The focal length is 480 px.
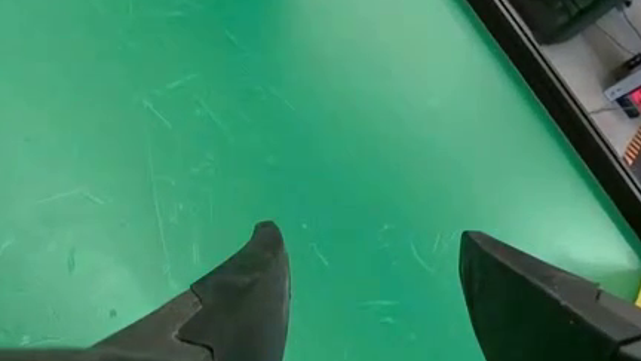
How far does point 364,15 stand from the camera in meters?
0.32

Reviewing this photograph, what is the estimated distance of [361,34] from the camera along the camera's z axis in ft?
1.02

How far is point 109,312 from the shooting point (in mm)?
169

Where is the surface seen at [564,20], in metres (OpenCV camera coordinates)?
(1.270, -0.833, 2.422)

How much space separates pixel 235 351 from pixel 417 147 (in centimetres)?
24.1

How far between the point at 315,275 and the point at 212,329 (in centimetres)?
15.6

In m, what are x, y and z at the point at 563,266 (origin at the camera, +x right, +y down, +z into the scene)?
(0.161, 0.057, 0.314)

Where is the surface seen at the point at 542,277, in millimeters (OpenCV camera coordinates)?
(37, 16, 80)

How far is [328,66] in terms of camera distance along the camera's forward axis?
281 millimetres

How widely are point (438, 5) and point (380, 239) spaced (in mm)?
226

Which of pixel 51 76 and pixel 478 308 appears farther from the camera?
pixel 51 76

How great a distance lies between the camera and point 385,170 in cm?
26.8

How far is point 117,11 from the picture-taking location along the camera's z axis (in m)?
0.22

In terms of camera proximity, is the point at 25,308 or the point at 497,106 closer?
the point at 25,308

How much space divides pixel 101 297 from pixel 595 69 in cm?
303.3

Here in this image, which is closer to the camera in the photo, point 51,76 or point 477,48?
point 51,76

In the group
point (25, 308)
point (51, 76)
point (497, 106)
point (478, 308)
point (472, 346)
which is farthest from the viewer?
point (497, 106)

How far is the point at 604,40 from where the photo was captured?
9.503ft

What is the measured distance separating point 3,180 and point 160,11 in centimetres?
11.0

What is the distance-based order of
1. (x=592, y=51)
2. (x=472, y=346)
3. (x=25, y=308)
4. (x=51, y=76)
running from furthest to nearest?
1. (x=592, y=51)
2. (x=472, y=346)
3. (x=51, y=76)
4. (x=25, y=308)

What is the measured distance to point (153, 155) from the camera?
0.20 m

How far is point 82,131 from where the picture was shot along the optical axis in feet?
0.63

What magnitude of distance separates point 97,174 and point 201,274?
55mm
